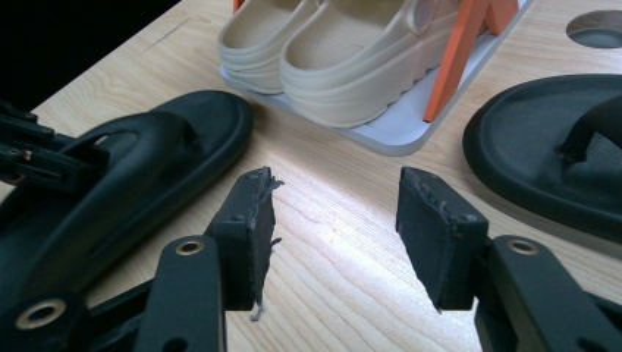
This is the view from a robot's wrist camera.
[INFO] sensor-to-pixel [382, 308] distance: 17.9 cm
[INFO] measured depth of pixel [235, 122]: 26.3 cm
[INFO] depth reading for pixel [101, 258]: 21.6 cm
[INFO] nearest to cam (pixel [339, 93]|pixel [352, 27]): pixel [339, 93]
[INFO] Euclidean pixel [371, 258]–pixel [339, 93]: 11.2 cm
